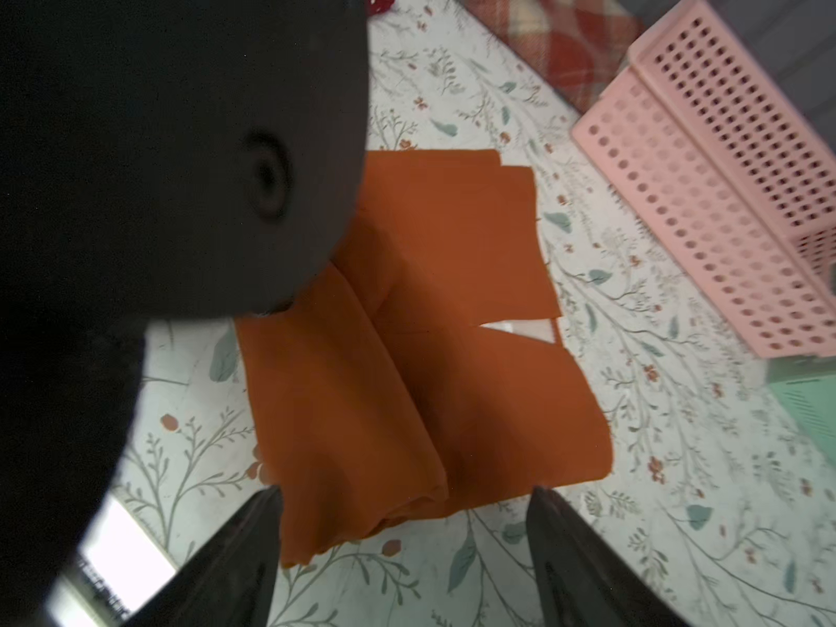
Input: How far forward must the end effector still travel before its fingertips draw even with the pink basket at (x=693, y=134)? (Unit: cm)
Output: 27.9 cm
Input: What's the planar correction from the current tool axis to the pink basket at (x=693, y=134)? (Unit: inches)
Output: 9.6 in right, then 3.1 in up
